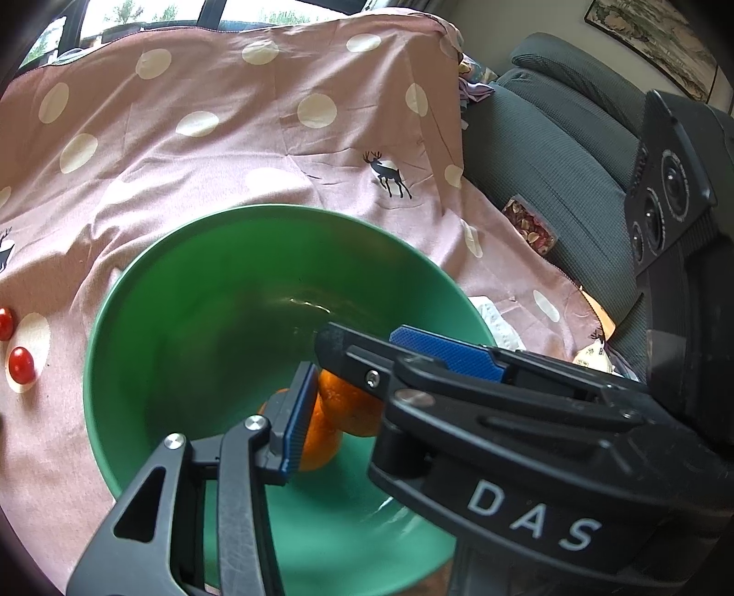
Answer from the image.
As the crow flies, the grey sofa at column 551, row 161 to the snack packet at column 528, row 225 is 21.6cm.
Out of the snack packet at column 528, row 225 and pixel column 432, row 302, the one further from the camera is the snack packet at column 528, row 225.
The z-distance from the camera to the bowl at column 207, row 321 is 16.3cm.
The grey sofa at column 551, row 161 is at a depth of 49.0cm.
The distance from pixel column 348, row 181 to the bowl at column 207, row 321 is 29.9cm.
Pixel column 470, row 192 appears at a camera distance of 51.8cm.
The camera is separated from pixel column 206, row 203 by 24.7cm.
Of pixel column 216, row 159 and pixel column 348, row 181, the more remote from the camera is pixel column 348, row 181.
